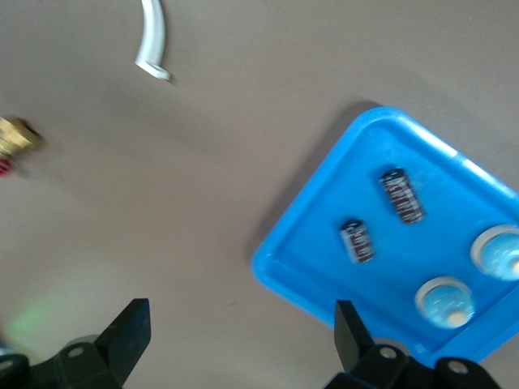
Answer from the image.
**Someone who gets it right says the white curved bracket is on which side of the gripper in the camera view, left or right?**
left

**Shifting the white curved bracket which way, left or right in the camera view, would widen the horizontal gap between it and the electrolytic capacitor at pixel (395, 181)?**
left

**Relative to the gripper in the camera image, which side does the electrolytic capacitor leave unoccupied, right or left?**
left

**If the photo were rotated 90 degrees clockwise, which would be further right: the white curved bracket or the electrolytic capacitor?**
the white curved bracket

